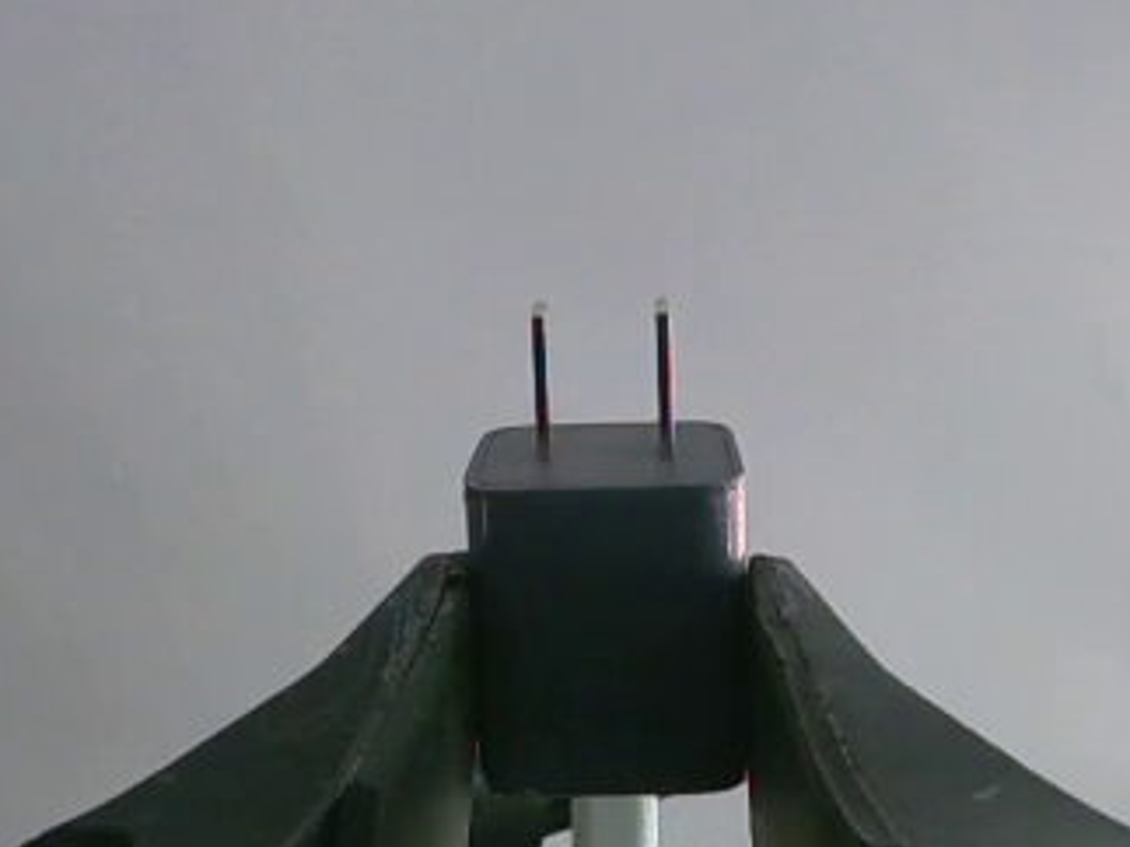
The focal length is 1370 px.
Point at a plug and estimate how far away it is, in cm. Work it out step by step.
Location: (599, 526)
Edges: (472, 556), (744, 545)
Size in the image = √((744 − 472)² + (556 − 545)²) = 272 px
True size ≈ 2.7 cm
Depth = focal length × true size / size in the image = 1370 × 2.7 / 272 = 13.6 cm
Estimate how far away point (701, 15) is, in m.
0.73
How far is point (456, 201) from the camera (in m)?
0.74
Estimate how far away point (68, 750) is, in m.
0.77
